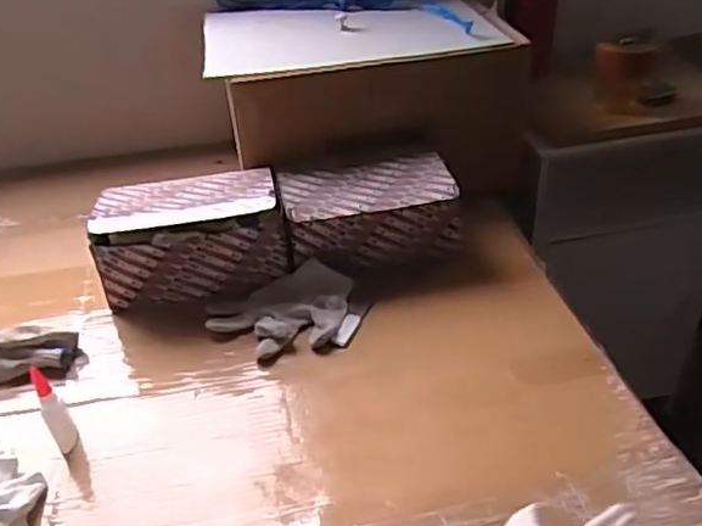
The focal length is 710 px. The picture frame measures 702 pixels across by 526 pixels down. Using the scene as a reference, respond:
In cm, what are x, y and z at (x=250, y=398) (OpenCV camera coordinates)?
(-11.4, 15.3, 80.1)

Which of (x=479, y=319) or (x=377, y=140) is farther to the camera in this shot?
(x=377, y=140)

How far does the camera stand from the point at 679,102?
1223mm

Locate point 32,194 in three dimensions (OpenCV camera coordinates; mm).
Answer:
(-629, -135, 1410)

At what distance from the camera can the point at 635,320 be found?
1.591 m

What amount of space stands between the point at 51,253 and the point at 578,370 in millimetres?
754

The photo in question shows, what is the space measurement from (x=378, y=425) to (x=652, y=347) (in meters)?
1.060

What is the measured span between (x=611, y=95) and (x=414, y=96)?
0.329 metres

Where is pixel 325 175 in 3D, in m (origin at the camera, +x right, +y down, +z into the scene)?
(-0.037, -0.125, 1.030)

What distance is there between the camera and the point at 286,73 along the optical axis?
1.030m

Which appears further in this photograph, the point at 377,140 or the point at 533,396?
the point at 377,140

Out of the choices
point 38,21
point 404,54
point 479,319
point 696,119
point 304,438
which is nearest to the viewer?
point 304,438

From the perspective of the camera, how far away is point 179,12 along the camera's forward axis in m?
1.389

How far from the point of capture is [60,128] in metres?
1.484

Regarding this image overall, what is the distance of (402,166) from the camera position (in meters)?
1.048

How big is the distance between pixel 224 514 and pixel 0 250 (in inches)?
24.88

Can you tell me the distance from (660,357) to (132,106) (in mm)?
1273

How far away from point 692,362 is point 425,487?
43.08 inches

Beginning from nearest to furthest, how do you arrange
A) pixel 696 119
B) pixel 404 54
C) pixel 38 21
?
pixel 404 54 < pixel 696 119 < pixel 38 21

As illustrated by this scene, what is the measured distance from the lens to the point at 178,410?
31.81 inches

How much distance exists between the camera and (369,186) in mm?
993

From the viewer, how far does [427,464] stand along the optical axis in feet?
2.308

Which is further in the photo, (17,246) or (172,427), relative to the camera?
(17,246)
